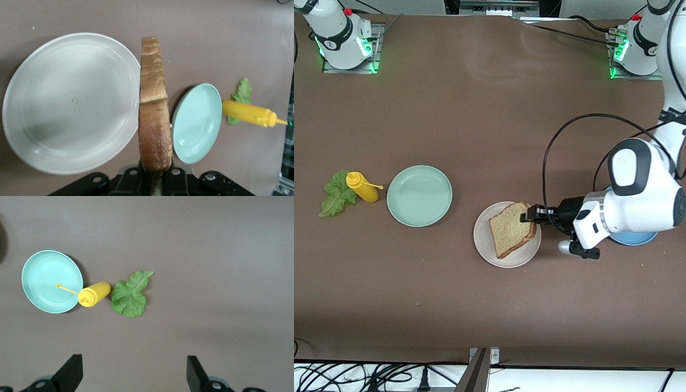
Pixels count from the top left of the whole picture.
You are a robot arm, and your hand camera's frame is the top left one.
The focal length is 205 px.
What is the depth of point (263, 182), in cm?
114.4
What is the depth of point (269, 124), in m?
0.553
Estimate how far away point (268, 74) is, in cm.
95.5
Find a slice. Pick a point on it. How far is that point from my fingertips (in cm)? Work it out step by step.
Where the fingertips would meet: pixel (157, 156), depth ≈ 16.4 cm
Slice: pixel (153, 108), depth ≈ 12.2 cm
Forward = object depth − fingertip depth = 12.2 − 16.4 = -4.2 cm
Right of the fingertips ≈ 0.0 cm
Down from the fingertips ≈ -4.5 cm
Straight-line distance = √(forward² + right² + down²) = √((-4.2)² + 0.0² + (-4.5)²) = 6.2 cm
